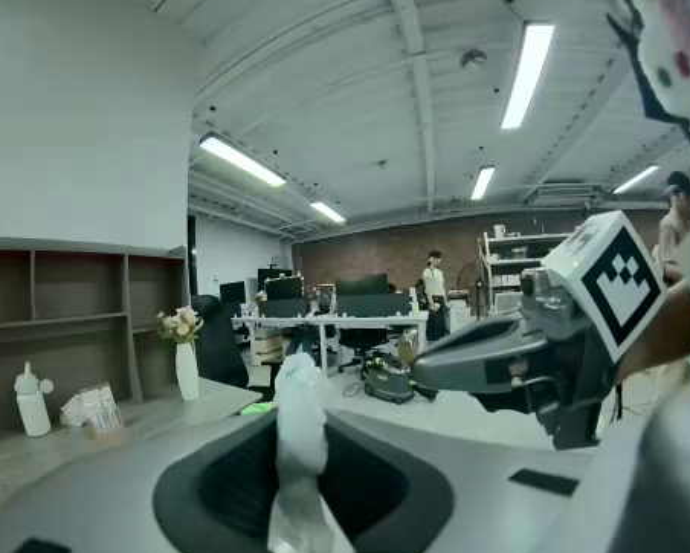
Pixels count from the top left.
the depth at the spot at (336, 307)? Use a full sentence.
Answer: Along the camera's viewing axis, the spot at (336, 307) is 2.92 m out.
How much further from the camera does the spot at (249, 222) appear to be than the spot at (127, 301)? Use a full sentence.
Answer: Depth-wise, the spot at (249, 222) exceeds the spot at (127, 301) by 3.95 m.
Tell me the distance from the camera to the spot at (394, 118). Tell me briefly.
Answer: The scene depth at the spot at (394, 118) is 2.36 m.
